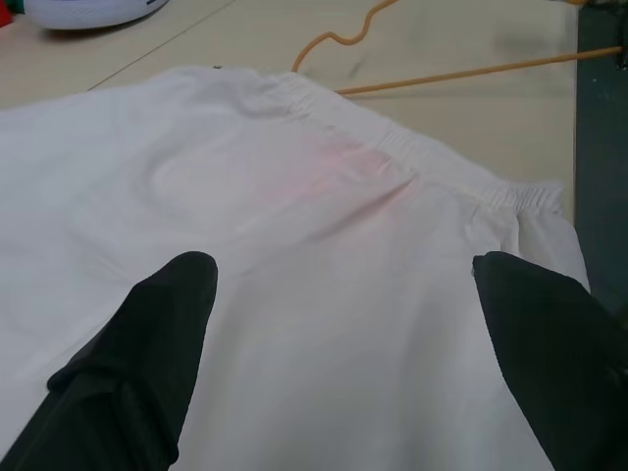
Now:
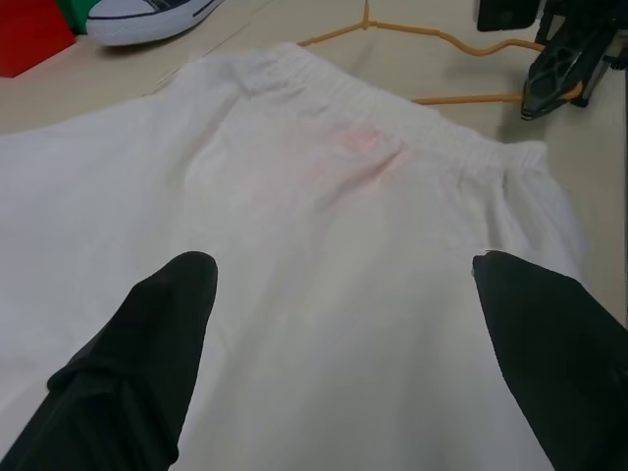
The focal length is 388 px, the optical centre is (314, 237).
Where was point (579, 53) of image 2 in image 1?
moved
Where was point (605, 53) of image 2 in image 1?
moved
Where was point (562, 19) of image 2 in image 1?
moved
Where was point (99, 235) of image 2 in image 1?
[31, 239]
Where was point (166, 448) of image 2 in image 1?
on the gripper
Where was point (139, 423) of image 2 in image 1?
on the gripper
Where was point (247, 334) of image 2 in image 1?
hidden
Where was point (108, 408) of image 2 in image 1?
on the gripper
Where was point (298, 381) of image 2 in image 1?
[243, 402]
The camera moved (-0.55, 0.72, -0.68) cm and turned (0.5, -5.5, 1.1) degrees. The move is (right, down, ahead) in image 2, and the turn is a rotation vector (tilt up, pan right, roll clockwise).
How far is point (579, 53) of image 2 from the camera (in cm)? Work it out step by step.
Same point in image 1: it moved, so can't triangulate
Estimated depth: about 21.8 cm
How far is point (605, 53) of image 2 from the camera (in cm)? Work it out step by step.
Same point in image 1: it moved, so can't triangulate
Estimated depth: about 23.0 cm
